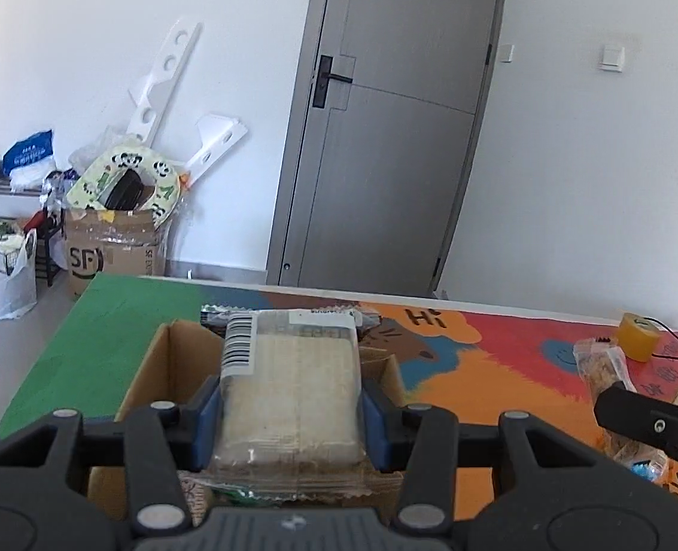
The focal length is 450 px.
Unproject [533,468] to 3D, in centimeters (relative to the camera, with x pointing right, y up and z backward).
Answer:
(3.8, -3.6, -7.4)

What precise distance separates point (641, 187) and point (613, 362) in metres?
1.13

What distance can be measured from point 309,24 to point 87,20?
0.94 meters

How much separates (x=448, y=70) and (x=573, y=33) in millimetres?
652

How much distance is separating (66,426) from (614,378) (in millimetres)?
207

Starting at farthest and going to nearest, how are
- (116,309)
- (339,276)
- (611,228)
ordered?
1. (339,276)
2. (611,228)
3. (116,309)

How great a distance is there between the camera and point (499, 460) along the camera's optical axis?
8.9 cm

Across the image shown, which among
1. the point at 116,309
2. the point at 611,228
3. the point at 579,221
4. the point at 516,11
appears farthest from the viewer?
the point at 516,11

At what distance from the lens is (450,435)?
0.295ft

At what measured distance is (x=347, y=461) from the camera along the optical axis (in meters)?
0.12

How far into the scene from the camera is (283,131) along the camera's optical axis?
178.7 centimetres

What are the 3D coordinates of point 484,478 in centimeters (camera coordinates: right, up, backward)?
(12.5, -16.8, -33.1)

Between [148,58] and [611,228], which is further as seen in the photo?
[148,58]

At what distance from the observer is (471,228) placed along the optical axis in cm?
195.4

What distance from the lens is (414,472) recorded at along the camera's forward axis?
7.5cm

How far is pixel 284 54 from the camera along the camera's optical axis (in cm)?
165.3

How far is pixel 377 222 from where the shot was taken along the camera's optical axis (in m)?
2.04

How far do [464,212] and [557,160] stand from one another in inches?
26.68

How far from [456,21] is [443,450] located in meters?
2.06

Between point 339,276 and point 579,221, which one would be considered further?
point 339,276

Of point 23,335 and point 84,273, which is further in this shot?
point 84,273

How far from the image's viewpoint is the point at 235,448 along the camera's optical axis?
0.12m

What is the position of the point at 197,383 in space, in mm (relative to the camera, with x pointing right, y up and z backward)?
(-95, -74, -285)
